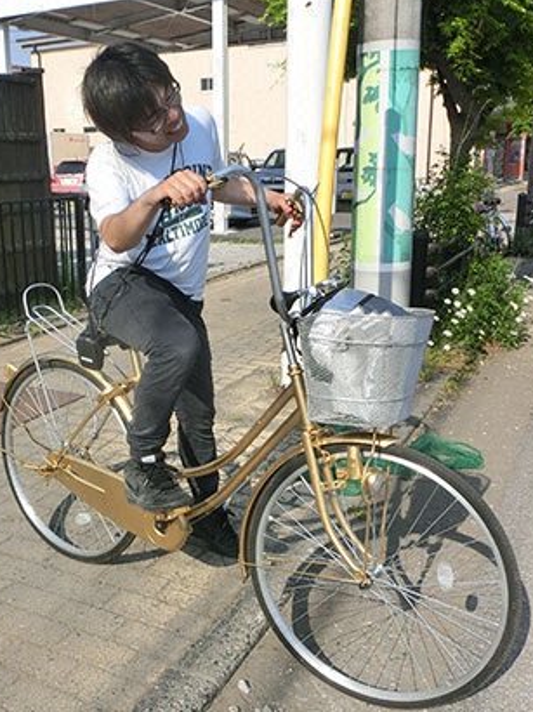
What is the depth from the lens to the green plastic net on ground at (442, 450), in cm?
354.5
